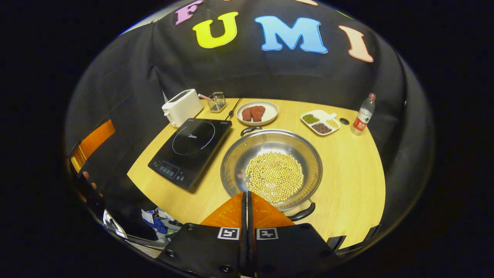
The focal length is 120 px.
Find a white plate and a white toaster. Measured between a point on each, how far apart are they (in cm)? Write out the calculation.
White plate: at (270, 114), depth ≈ 58.1 cm
White toaster: at (182, 107), depth ≈ 57.1 cm
Offset across the image ≈ 45.8 cm
Depth offset = 58.1 - 57.1 = 1.0 cm
Total distance = √(offset across the image² + depth offset²) = √(45.8² + 1.0²) = 45.8 cm
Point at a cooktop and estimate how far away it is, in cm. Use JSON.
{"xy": [179, 161], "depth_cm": 38.1}
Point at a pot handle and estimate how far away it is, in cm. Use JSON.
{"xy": [249, 128], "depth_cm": 48.1}
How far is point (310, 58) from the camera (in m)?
0.436
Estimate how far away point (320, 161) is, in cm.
30.1
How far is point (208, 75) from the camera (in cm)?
68.5
